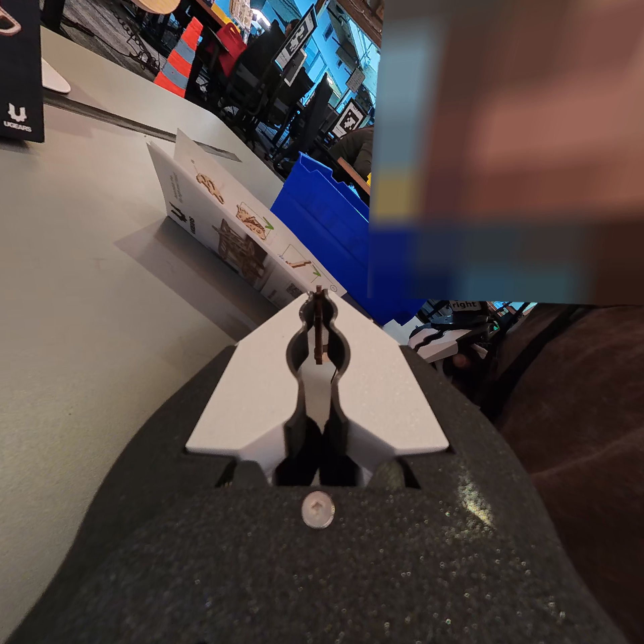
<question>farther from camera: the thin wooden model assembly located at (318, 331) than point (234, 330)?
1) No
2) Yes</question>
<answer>1</answer>
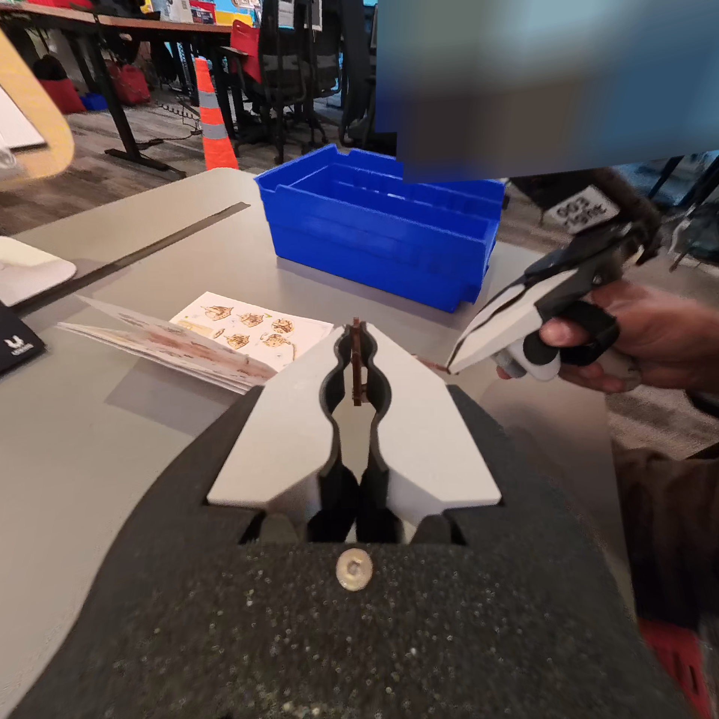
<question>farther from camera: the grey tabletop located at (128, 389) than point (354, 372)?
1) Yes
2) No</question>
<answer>1</answer>
